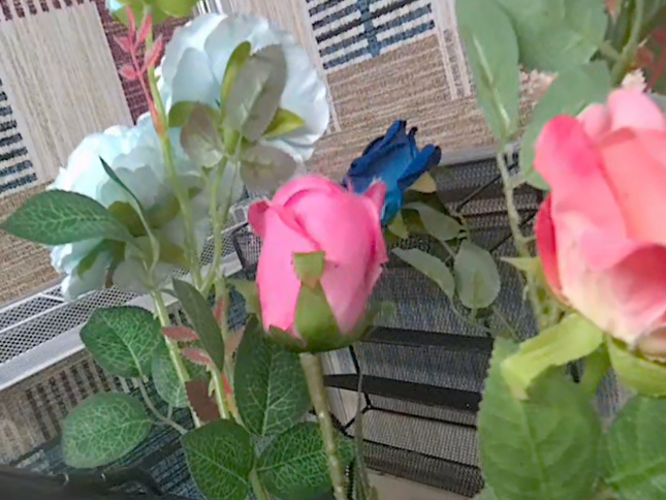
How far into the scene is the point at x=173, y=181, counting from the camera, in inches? 11.0 in
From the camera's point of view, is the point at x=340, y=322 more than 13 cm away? yes
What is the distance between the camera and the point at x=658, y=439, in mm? 191 mm
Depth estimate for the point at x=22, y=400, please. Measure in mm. 742 mm
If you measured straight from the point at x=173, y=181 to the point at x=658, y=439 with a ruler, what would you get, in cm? 18.9 cm
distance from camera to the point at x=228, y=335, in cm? 27.3 cm
